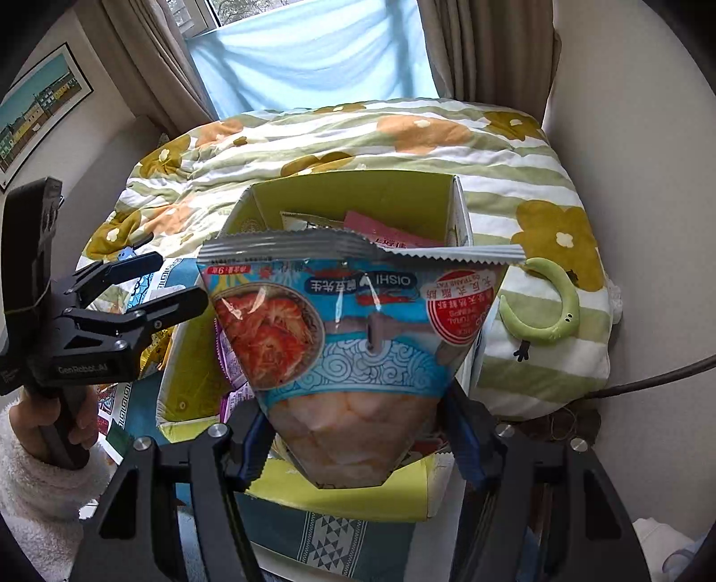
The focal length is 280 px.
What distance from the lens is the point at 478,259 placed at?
0.073m

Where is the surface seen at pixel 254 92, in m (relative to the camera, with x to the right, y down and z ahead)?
(-0.559, -1.124, 1.057)

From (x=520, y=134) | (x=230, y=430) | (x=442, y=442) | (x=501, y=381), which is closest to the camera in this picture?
(x=230, y=430)

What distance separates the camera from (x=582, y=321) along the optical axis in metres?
0.397

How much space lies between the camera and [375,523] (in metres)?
0.211

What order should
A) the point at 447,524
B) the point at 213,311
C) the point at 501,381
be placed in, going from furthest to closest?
the point at 501,381, the point at 213,311, the point at 447,524

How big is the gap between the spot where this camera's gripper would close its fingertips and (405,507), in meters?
0.090

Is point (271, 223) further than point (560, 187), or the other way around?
point (560, 187)

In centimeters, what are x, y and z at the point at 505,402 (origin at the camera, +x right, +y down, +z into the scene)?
(28.5, 19.3, 46.0)

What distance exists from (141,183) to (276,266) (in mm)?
1318

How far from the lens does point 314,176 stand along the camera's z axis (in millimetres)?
272

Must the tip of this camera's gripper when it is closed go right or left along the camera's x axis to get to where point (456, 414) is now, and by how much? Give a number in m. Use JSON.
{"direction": "right", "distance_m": 0.032}

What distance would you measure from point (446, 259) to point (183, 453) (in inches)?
3.90

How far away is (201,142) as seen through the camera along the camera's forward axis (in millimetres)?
939

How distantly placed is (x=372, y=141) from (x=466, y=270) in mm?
802

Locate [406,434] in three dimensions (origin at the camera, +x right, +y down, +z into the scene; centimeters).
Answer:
(1.6, 4.3, 8.3)

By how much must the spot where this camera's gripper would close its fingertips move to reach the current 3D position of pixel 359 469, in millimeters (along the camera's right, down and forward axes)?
(-1, 23, -43)

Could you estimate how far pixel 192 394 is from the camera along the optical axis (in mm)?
219

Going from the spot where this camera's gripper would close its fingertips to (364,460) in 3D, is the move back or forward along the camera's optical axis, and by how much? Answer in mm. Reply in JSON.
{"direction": "back", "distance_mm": 45}

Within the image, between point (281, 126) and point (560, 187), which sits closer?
point (560, 187)

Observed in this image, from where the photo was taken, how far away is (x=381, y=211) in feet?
0.956

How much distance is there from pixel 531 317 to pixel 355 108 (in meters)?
0.959

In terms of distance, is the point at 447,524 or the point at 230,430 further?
the point at 447,524

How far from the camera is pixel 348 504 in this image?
13.9 cm

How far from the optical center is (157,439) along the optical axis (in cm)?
29.9

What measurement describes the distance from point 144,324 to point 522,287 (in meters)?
0.561

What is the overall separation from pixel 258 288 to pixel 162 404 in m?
0.202
